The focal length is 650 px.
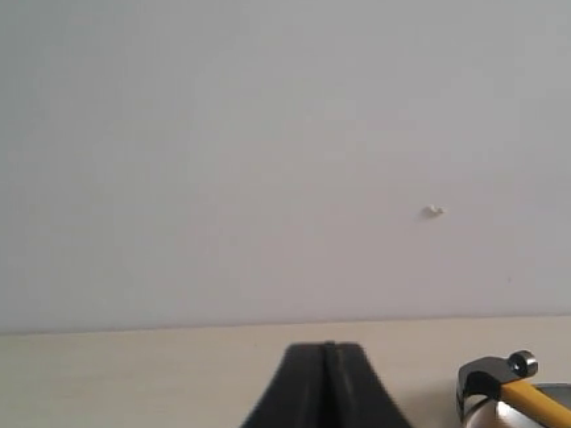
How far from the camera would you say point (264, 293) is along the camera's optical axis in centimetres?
69.2

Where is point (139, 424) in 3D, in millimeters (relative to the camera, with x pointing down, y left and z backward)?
(170, 118, -534)

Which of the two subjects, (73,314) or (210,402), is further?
(73,314)

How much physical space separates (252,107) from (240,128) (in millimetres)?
24

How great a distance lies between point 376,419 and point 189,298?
2.032ft

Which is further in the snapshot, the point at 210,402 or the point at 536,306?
the point at 536,306

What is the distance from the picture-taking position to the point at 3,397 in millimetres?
586

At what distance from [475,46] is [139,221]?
1.211ft

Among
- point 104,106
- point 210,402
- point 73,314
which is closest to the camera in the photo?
point 210,402

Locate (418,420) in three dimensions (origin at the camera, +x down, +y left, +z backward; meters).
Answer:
(0.168, -0.108, -0.522)

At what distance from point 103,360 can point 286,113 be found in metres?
0.30

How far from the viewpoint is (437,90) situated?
618 millimetres

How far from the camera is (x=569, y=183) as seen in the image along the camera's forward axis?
0.65m

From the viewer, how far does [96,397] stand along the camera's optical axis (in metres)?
0.58

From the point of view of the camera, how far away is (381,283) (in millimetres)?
690

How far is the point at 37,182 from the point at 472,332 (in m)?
0.46

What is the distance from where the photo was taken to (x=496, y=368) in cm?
51.5

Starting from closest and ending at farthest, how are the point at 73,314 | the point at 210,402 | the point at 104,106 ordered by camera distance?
the point at 210,402, the point at 104,106, the point at 73,314

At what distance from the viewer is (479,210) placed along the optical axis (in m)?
0.66

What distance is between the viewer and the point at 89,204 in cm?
65.5

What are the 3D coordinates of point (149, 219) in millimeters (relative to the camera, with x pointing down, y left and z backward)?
(5, 136, -661)
